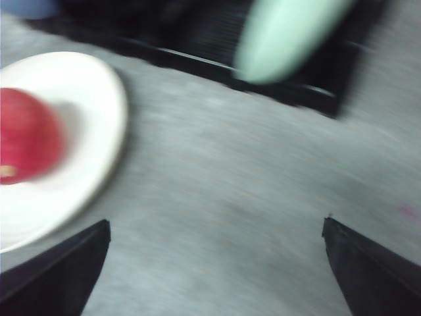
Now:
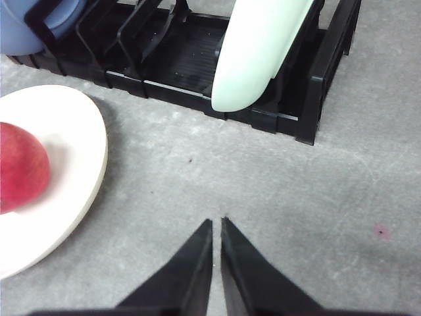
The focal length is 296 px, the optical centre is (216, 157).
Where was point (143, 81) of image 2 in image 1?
[158, 49]
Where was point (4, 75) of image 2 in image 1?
[16, 41]
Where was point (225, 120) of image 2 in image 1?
[247, 92]
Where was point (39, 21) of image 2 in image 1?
out of view
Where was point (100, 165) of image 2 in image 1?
[115, 136]
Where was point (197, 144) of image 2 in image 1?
[215, 116]
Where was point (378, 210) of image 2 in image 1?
[405, 188]
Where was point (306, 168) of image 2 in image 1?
[329, 143]
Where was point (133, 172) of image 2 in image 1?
[148, 144]
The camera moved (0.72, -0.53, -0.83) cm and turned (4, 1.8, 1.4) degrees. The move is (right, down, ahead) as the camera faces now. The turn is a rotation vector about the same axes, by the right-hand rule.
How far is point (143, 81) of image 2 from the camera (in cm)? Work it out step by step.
In image 1: (158, 49)
Lens distortion: small
Corrected for the turn = (158, 49) rotated by (-4, -1.8, -1.4) degrees = (147, 73)
Shift in y = 73 − 81 = -8 px, too small to triangulate
Depth ≈ 29.6 cm
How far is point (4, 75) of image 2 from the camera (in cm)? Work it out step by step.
In image 1: (16, 41)
Lens distortion: small
Corrected for the turn = (16, 41) rotated by (-4, -1.8, -1.4) degrees = (5, 67)
Shift in y = 67 − 75 = -8 px, too small to triangulate
Depth ≈ 38.6 cm
